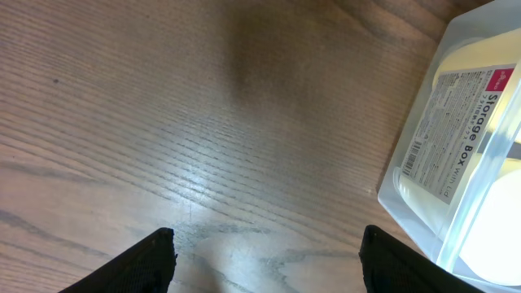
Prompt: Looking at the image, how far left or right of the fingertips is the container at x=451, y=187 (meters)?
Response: Right by 0.106 meters.

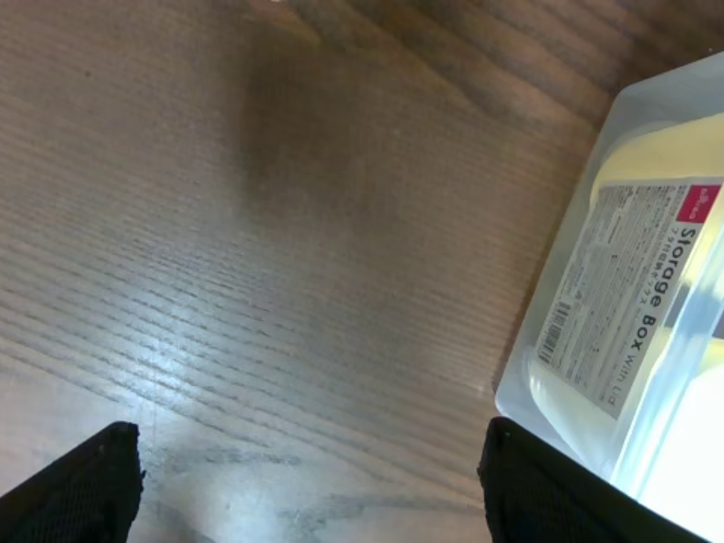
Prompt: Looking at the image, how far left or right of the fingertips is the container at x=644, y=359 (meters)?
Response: Right by 0.105 meters.

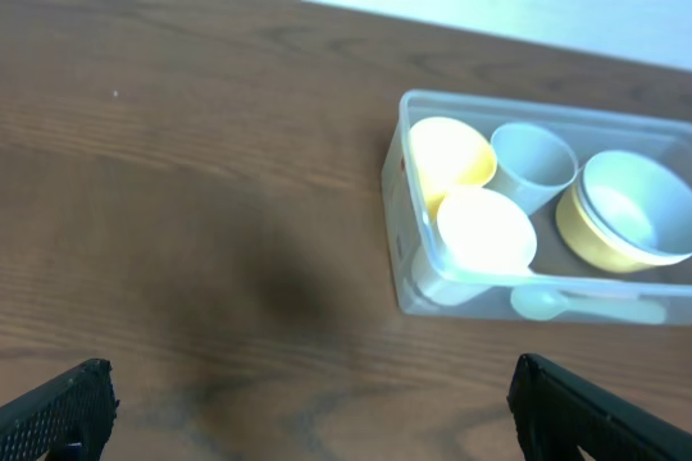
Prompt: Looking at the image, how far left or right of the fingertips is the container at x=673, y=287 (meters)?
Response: Right by 0.285 meters.

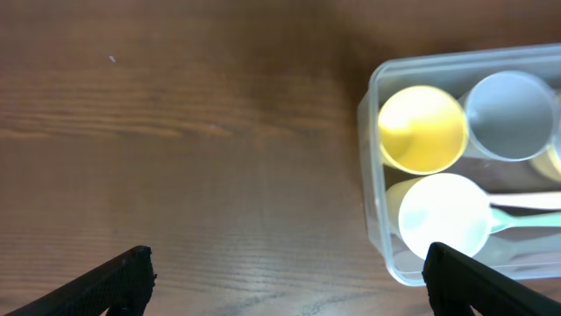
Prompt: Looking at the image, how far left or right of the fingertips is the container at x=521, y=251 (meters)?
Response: Right by 0.278 meters.

